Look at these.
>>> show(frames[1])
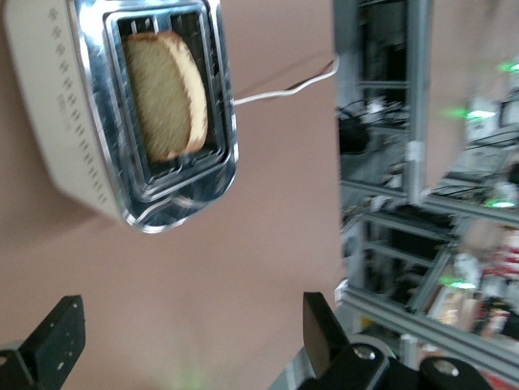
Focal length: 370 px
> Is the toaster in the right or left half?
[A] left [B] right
A
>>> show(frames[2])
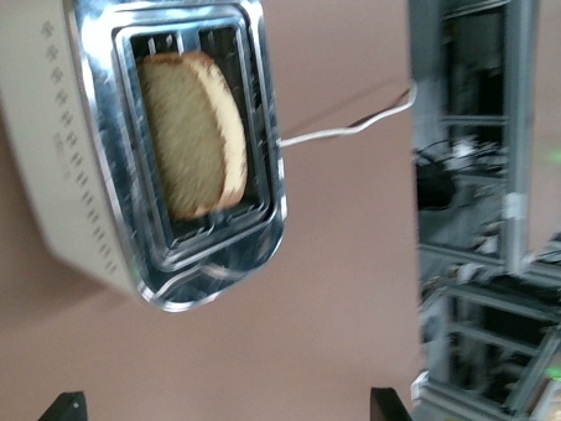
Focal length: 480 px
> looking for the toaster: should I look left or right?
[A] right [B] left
B
